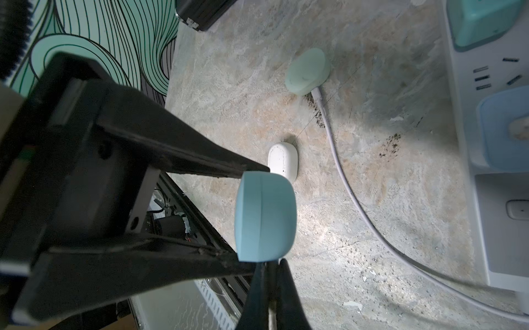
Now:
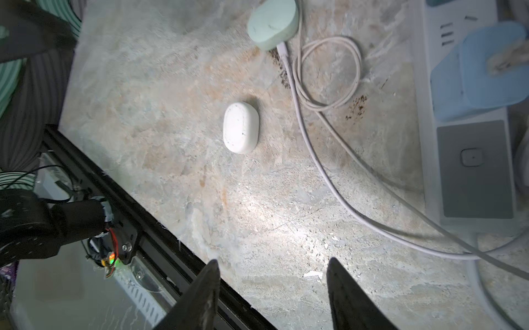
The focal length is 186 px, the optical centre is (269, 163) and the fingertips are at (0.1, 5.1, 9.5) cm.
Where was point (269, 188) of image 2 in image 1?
[308, 217]
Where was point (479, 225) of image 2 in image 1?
out of view
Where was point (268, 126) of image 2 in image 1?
[306, 162]
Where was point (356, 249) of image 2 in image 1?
[396, 287]
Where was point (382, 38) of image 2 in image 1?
[415, 77]
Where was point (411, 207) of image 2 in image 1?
[457, 252]
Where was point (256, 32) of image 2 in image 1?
[292, 84]
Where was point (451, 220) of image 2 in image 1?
[500, 275]
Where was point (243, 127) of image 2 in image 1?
[283, 165]
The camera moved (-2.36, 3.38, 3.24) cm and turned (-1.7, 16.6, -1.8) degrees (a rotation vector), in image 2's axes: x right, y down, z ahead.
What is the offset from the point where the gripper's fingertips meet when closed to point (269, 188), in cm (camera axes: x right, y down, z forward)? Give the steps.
Match in image 1: (308, 217)
Lens distortion: small, but non-square pixels can throw off triangulation
Depth by eye ≈ 23.4 cm
Right of the camera ≈ 0.0 cm
Down from the camera ≈ 2.9 cm
Offset = (right, down, depth) − fingertips = (0.0, 2.9, 23.4) − (0.1, 5.1, 9.5) = (-0.1, -2.2, 13.9) cm
Would closing now pinch that exact spot? no
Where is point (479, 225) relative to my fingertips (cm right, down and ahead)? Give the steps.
Match in image 1: out of view, so can't triangulate
Depth by eye ≈ 13.7 cm
Right of the camera ≈ 15.5 cm
Down from the camera ≈ 4.4 cm
Offset = (right, down, depth) − fingertips = (15.5, 4.4, 13.7) − (0.1, 5.1, 9.5) = (15.4, -0.7, 4.2) cm
Would closing now pinch that exact spot? no
